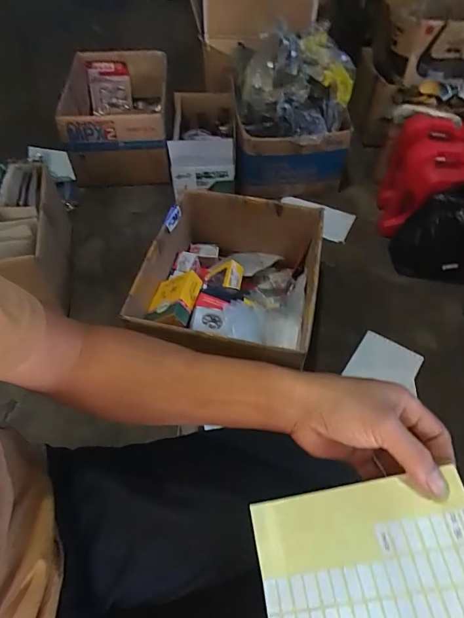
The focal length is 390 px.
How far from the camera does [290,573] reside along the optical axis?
296 millimetres

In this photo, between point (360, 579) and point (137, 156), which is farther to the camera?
point (137, 156)

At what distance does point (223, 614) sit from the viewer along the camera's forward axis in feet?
2.029

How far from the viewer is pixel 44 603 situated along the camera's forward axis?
371mm

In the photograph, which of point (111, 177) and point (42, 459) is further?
point (111, 177)

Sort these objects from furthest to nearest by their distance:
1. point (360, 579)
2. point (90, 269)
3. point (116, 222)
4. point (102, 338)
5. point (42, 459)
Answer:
point (116, 222) > point (90, 269) > point (42, 459) > point (102, 338) > point (360, 579)

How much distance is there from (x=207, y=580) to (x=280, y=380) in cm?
30.5

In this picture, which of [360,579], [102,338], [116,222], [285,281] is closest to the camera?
[360,579]

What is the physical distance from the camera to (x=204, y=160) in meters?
1.144

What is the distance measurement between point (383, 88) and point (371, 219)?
1.690 feet

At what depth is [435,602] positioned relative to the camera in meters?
0.265

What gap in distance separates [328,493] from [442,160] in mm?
995

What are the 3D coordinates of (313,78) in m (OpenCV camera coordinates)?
(0.226, -0.639, 1.092)

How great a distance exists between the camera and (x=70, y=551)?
42.8cm

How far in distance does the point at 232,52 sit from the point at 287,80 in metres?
0.444

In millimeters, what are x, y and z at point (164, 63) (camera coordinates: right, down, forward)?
(-229, -829, 1333)

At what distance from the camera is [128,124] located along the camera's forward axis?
1.133 m

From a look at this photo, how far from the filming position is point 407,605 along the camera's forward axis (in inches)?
10.57

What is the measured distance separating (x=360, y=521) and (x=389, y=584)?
4.1 centimetres

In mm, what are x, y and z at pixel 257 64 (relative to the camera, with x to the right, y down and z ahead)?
(69, -653, 1053)

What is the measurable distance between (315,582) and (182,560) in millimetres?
223

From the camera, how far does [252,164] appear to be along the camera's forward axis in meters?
1.181
